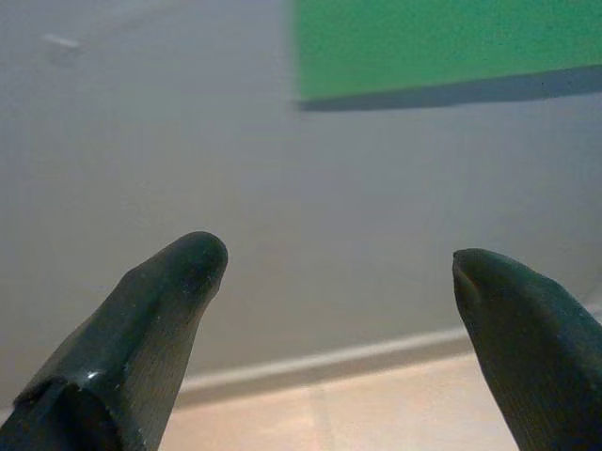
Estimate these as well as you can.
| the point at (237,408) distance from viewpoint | 0.801 meters |
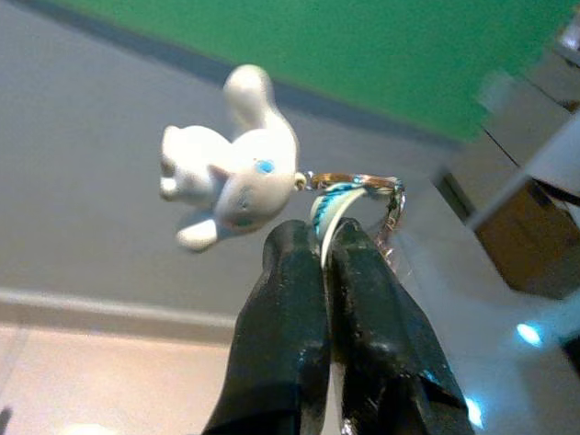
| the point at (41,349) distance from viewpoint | 0.735 meters |
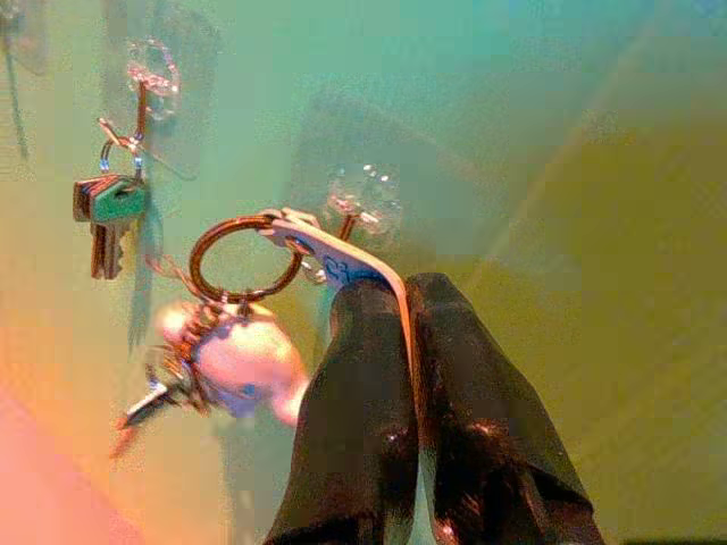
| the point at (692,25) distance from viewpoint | 0.075 meters |
